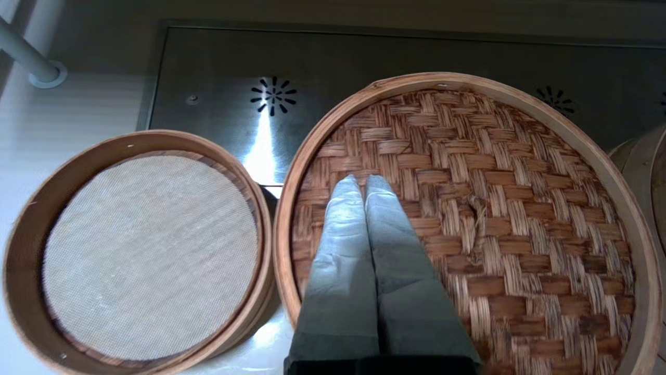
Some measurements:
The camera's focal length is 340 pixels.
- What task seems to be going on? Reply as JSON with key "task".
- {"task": "handling bamboo steamer items"}
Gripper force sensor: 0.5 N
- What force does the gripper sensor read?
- The gripper force sensor reads 0.5 N.
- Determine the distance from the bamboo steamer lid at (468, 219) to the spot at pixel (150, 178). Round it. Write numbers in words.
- Thirty-five centimetres
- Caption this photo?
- A gripper reaches over round wooden-rimmed items, one with a woven brown surface and one with a pale mesh.
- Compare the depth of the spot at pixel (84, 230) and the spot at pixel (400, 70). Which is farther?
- The spot at pixel (400, 70)
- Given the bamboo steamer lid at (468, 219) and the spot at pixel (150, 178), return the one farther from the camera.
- The spot at pixel (150, 178)
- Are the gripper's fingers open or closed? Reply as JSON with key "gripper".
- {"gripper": "closed"}
